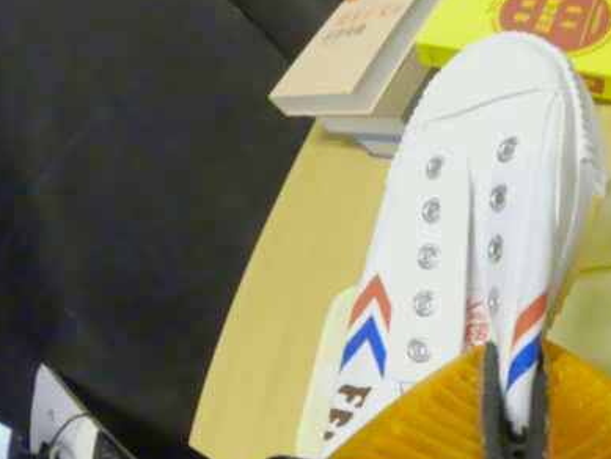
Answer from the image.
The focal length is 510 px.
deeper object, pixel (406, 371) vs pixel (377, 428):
Pixel (406, 371).
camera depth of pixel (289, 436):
20.1 inches.
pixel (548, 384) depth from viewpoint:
4.6 inches.
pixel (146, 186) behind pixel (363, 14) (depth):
12.4 inches.
